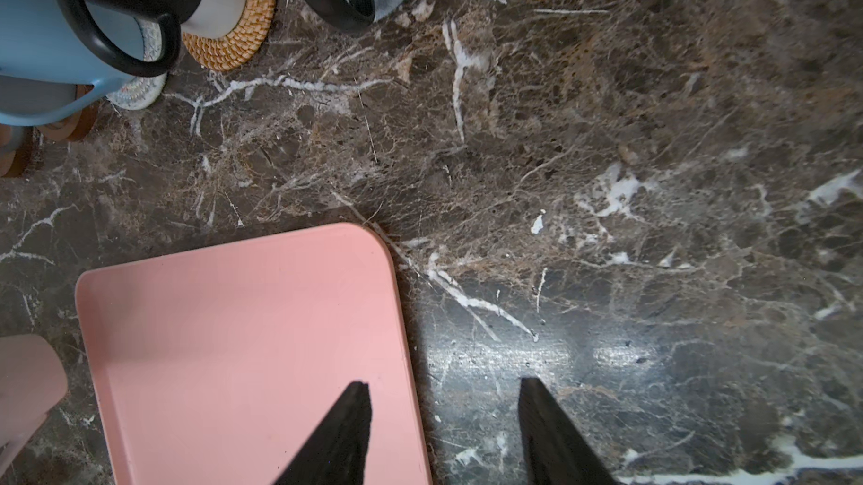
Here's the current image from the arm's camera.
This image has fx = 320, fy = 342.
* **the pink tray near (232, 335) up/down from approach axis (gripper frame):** 12.8 cm down.
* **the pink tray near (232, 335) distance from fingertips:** 27.0 cm.
